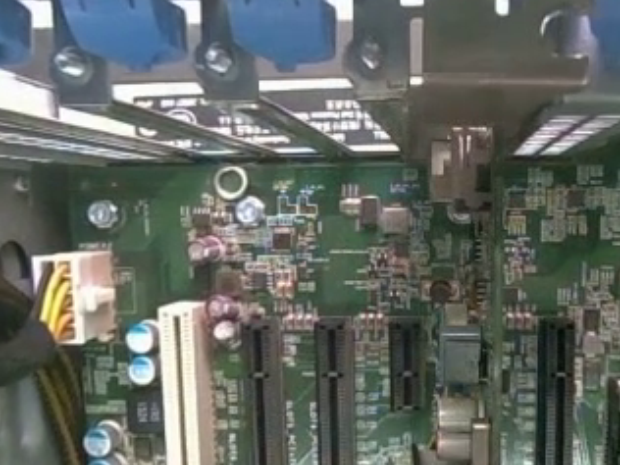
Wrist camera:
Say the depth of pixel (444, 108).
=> 12.2 centimeters
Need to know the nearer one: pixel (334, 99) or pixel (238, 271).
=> Pixel (334, 99)
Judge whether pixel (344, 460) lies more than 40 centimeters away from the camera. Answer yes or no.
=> No
